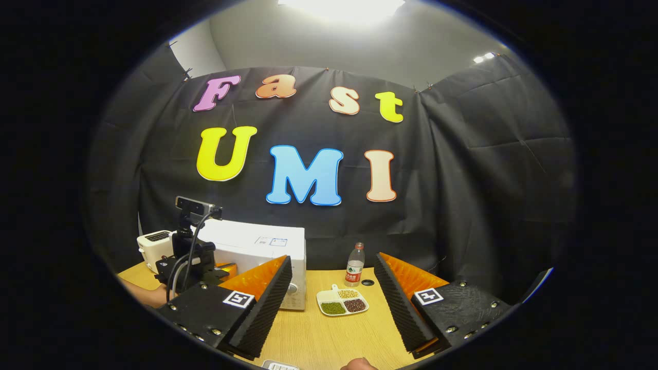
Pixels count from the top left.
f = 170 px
the dish at column 343, row 302 camera range	41.5cm
the microwave at column 256, row 245 camera range	39.7cm
the plastic bottle at column 355, row 265 camera range	54.1cm
point column 239, row 248 camera range	34.9cm
point column 280, row 221 camera range	69.9cm
